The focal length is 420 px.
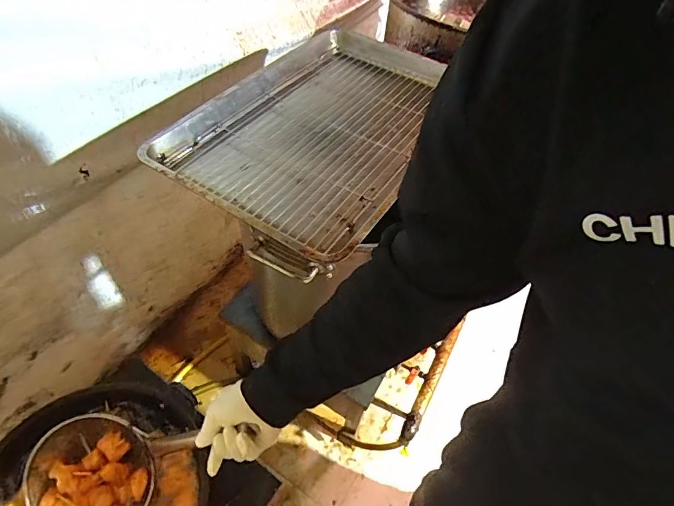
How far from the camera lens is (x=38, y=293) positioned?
954 mm

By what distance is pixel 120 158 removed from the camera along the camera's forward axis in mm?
932

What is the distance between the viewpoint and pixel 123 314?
124.9 cm

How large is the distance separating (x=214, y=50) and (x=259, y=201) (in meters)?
0.598

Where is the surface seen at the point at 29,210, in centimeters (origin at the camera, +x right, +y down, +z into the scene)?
(-62.0, -8.5, 81.6)

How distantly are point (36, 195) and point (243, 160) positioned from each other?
44.8 cm

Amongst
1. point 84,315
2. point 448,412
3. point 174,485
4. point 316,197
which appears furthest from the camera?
point 448,412

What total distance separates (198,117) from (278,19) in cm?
61.4

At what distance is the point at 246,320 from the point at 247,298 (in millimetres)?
57

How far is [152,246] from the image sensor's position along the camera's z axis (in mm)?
1212

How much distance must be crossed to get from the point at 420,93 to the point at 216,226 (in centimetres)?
85.1

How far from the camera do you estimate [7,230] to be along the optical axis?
0.801 meters

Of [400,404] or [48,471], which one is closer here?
[48,471]

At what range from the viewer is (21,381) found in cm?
103.7

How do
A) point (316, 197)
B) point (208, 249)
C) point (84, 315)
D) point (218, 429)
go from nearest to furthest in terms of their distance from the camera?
point (218, 429) → point (316, 197) → point (84, 315) → point (208, 249)

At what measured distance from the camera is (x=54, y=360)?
110.1cm

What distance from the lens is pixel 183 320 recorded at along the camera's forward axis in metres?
1.445

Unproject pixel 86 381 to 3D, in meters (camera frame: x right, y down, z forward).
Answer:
(-0.761, 0.389, 1.246)

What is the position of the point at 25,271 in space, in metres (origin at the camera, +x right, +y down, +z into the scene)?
(-0.689, 0.039, 0.898)

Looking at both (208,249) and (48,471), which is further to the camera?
(208,249)

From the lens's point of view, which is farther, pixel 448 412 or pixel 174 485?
pixel 448 412

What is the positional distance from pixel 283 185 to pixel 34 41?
496 mm

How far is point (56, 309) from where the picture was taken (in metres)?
1.023
